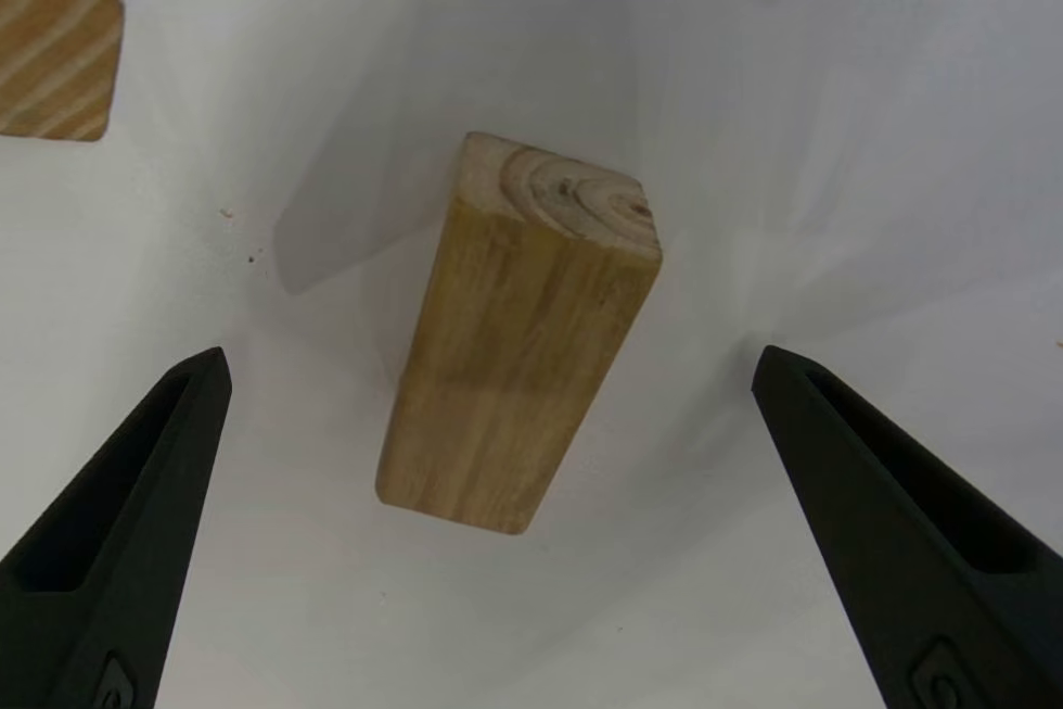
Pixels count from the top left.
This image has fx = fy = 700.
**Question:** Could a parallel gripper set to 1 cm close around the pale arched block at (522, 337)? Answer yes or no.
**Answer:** no

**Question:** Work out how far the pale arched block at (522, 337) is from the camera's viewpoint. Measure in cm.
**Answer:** 10.2 cm

